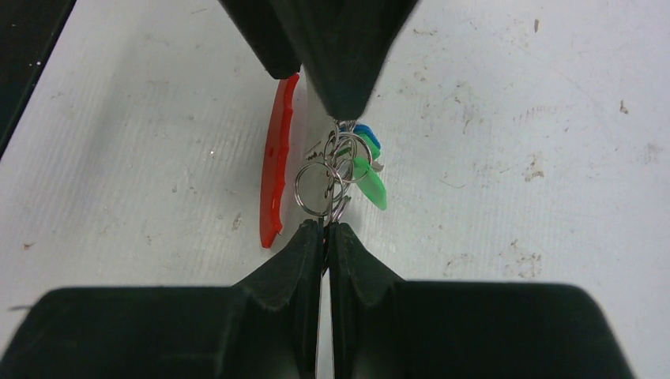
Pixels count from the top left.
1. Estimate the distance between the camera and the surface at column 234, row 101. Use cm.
approximately 23.8 centimeters
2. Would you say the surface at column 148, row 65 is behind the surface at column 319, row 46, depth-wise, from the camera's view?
yes
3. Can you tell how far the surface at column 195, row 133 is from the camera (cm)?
approximately 23.0 centimeters
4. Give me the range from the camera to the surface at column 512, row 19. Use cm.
approximately 27.2 centimeters
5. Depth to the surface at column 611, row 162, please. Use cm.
approximately 24.8 centimeters
